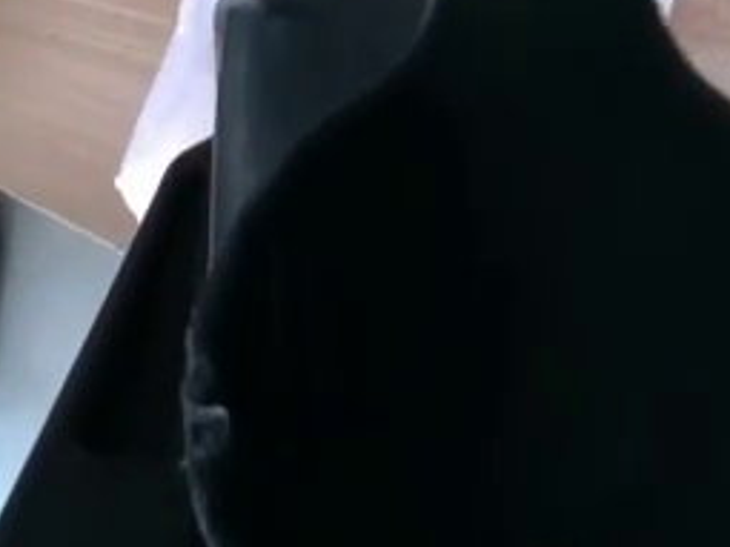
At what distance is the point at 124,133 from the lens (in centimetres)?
52.6

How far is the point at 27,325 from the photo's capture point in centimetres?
178.0

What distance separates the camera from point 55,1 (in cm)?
57.4

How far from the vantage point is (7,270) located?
183.0 cm

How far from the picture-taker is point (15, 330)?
1805mm

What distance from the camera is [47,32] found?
0.58 meters

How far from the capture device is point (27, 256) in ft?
5.88

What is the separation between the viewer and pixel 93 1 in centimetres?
54.9

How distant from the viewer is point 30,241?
1.79 meters
